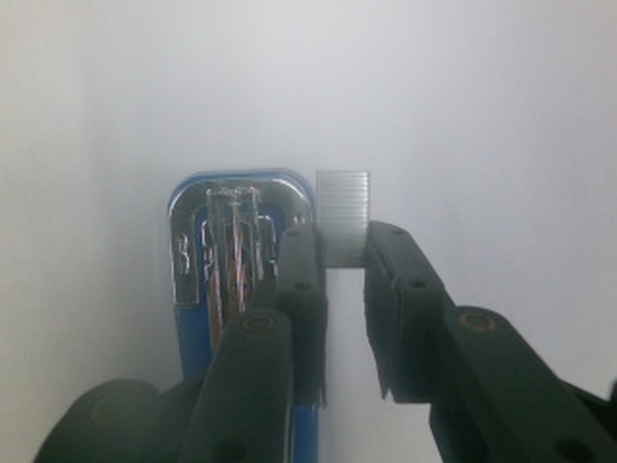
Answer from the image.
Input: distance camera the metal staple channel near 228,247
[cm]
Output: 15.0 cm.
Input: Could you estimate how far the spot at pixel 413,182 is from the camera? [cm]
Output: Depth: 17.6 cm.
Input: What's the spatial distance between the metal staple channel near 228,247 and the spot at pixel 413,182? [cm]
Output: I get 8.1 cm.
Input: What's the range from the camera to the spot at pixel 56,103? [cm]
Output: It's 16.4 cm away.
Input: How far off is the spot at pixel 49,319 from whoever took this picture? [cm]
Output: Close to 16.7 cm.
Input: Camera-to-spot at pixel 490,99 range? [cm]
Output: The spot at pixel 490,99 sits about 17.6 cm away.
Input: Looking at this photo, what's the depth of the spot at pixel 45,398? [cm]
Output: That's 16.9 cm.
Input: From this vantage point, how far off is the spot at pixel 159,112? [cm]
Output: 16.7 cm or so.
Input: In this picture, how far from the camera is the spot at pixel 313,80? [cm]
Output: 17.1 cm, roughly.
